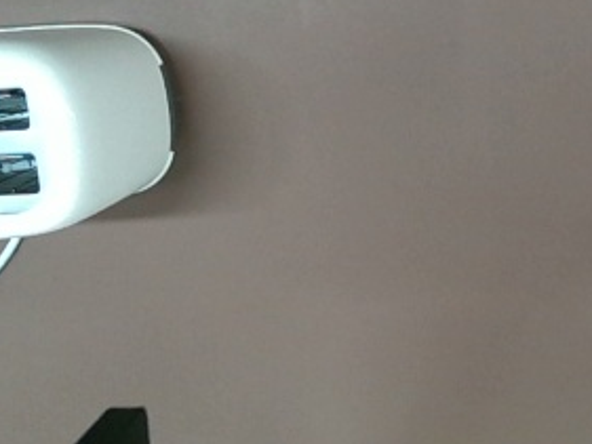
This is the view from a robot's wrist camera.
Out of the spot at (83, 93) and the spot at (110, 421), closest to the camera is the spot at (110, 421).
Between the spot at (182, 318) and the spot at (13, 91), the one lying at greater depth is the spot at (182, 318).
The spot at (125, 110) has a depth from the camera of 0.596 m.
